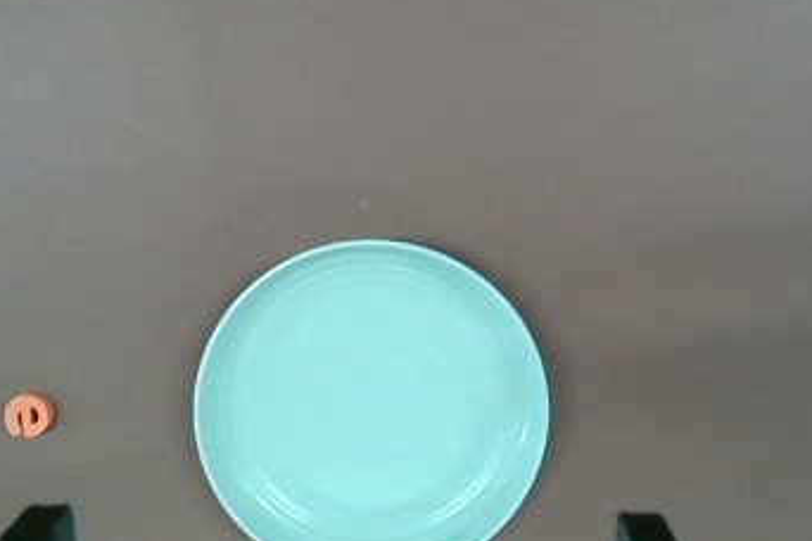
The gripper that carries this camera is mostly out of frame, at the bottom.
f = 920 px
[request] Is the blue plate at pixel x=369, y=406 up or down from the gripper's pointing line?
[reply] down
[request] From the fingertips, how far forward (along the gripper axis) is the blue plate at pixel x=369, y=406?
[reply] ~36.1 cm
